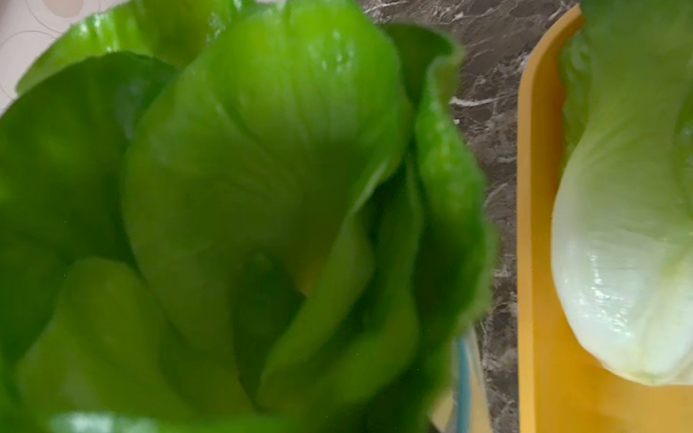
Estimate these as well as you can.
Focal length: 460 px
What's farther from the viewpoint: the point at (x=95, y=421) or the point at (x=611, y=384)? The point at (x=611, y=384) is the more distant one.
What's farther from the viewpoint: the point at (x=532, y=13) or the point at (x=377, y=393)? The point at (x=532, y=13) is the more distant one.
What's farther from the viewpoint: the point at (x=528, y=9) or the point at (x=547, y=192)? The point at (x=528, y=9) is the more distant one.
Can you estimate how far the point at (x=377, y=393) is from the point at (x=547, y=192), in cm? 25.2 centimetres or so.
